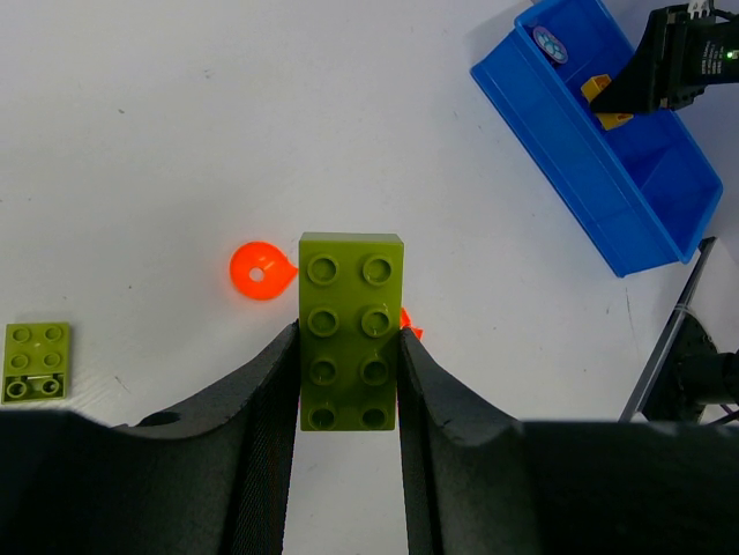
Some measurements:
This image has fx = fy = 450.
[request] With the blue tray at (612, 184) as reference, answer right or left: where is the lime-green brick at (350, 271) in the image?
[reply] Left
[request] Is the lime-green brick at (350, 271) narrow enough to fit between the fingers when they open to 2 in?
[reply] Yep
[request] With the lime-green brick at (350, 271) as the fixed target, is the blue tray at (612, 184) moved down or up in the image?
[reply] Down
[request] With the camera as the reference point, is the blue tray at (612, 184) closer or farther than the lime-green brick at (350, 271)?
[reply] Farther
